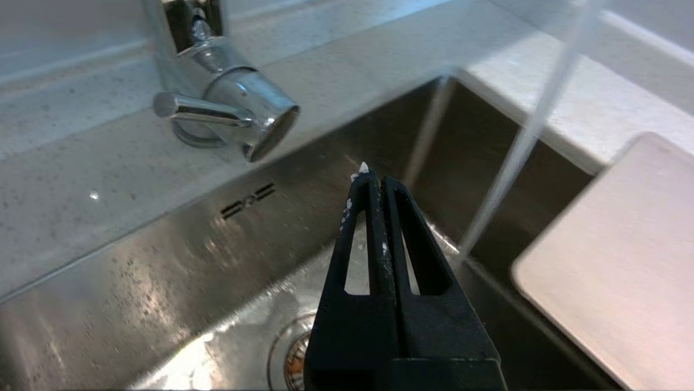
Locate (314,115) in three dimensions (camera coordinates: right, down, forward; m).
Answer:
(-0.032, -0.076, 0.346)

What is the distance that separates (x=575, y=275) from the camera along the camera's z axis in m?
0.254

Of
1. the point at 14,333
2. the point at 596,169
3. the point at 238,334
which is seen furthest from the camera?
the point at 238,334

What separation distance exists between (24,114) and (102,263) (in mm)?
118

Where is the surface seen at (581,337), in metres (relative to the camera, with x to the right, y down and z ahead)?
(0.148, 0.090, 0.225)

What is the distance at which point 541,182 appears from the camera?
0.375 metres

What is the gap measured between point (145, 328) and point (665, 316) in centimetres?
40.7

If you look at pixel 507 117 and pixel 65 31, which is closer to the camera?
pixel 65 31

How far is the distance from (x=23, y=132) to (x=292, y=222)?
0.232m

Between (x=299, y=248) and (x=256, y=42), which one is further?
(x=299, y=248)

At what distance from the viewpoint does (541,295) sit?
0.238m

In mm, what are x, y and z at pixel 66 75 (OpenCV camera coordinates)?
(-199, -85, 254)

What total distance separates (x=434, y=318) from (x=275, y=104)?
0.167 meters

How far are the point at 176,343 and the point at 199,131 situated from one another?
225 mm

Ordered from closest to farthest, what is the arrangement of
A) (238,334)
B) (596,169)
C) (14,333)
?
(14,333) < (596,169) < (238,334)

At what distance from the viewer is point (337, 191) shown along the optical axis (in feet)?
1.380

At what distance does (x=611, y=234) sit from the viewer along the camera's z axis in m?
0.284

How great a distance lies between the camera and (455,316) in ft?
0.254

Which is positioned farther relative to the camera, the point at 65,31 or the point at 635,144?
the point at 635,144

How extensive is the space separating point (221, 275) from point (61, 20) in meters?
0.237

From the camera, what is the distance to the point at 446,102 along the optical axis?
0.428m

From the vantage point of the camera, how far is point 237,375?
0.374 meters

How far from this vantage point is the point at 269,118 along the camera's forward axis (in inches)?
8.19
